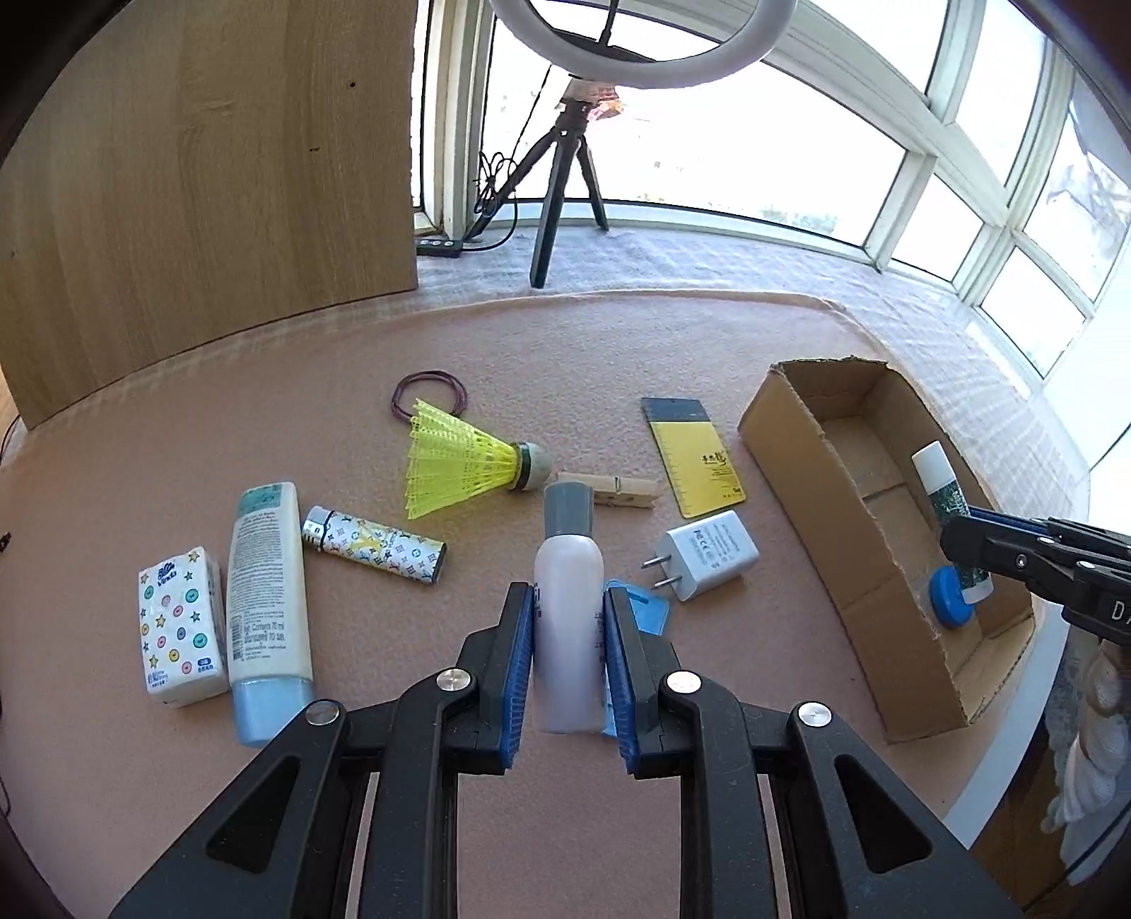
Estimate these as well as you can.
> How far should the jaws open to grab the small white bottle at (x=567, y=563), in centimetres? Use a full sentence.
The span of the small white bottle at (x=567, y=563) from edge to edge is 1.7 cm.
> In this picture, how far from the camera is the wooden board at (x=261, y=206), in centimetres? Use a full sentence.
The camera is separated from the wooden board at (x=261, y=206) by 24.1 cm.
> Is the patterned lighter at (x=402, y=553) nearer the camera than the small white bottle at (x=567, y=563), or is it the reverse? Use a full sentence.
The nearer to the camera, of the patterned lighter at (x=402, y=553) and the small white bottle at (x=567, y=563), is the small white bottle.
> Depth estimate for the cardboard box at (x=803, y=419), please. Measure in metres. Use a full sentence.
Measured from the camera, the cardboard box at (x=803, y=419) is 0.231 m away.
